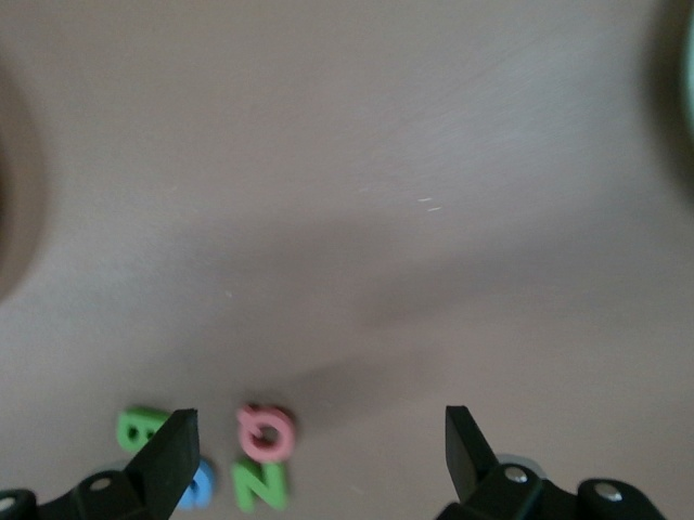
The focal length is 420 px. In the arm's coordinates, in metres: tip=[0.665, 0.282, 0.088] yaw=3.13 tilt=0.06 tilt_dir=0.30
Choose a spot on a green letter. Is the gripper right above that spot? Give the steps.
Green letter: pixel (264, 481)
Going straight down, the gripper lands at: (339, 341)
Error right in the picture ≈ -0.049 m
Error up in the picture ≈ -0.089 m
Picture right, in the arm's axes = (cos(yaw), sin(yaw)) = (cos(3.13), sin(3.13)) = (-1.000, 0.012)
Picture up, in the arm's axes = (-sin(yaw), cos(yaw)) = (-0.012, -1.000)
Move = error right × picture right + error up × picture up = -0.049 × (-1.000, 0.012) + (-0.089) × (-0.012, -1.000) = (0.050, 0.088) m
Target = tip + move = (0.665, 0.282) + (0.050, 0.088) = (0.715, 0.370) m
Distance to move = √(0.050² + 0.088²) = 0.101 m
Lined up (within 0.02 m)? 0.101 ≥ 0.02, so no
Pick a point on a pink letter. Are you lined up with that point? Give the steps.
Pink letter: pixel (254, 419)
Going straight down, the gripper lands at: (339, 341)
Error right in the picture ≈ -0.052 m
Error up in the picture ≈ -0.048 m
Picture right, in the arm's axes = (cos(yaw), sin(yaw)) = (cos(3.13), sin(3.13)) = (-1.000, 0.012)
Picture up, in the arm's axes = (-sin(yaw), cos(yaw)) = (-0.012, -1.000)
Move = error right × picture right + error up × picture up = -0.052 × (-1.000, 0.012) + (-0.048) × (-0.012, -1.000) = (0.053, 0.047) m
Target = tip + move = (0.665, 0.282) + (0.053, 0.047) = (0.718, 0.329) m
Distance to move = √(0.053² + 0.047²) = 0.071 m
Lined up (within 0.02 m)? 0.071 ≥ 0.02, so no
